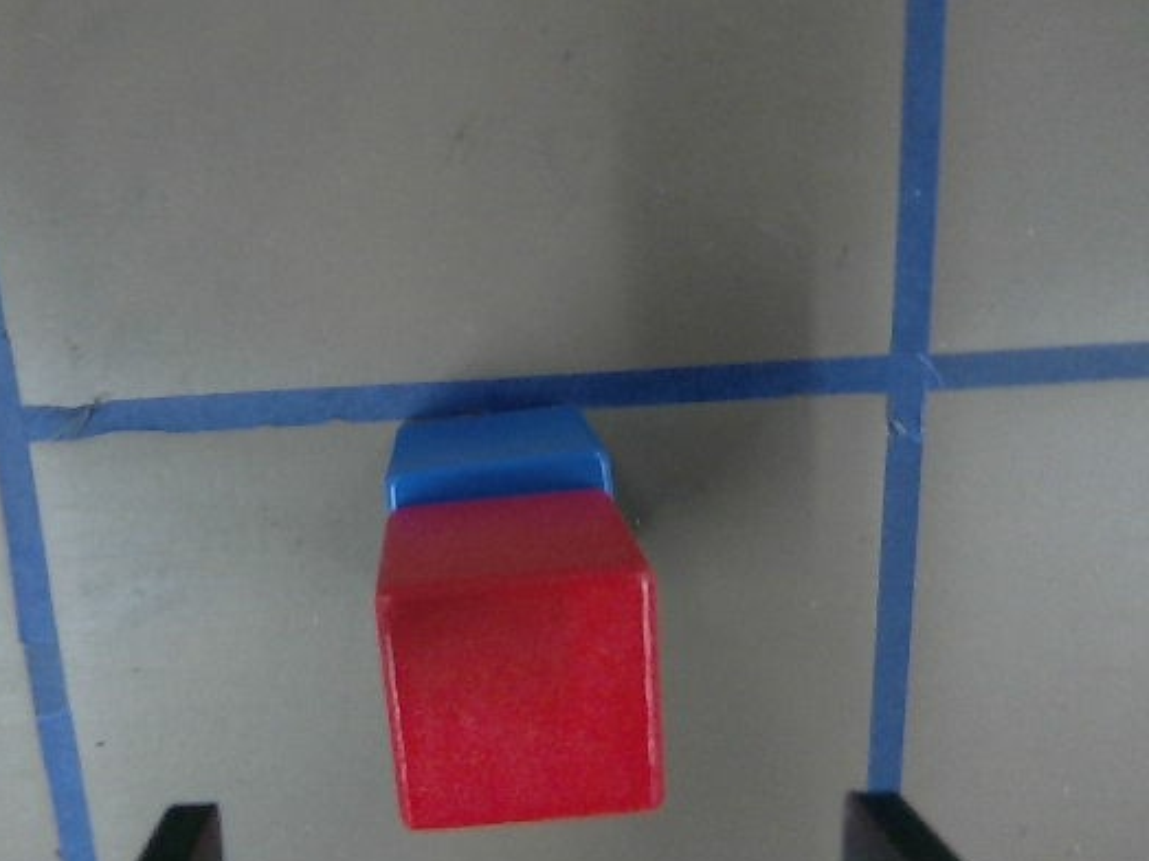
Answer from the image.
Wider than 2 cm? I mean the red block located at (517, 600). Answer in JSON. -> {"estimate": true}
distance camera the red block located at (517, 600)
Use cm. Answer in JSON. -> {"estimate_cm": 17.9}
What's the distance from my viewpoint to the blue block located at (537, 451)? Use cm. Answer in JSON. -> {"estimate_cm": 22.6}
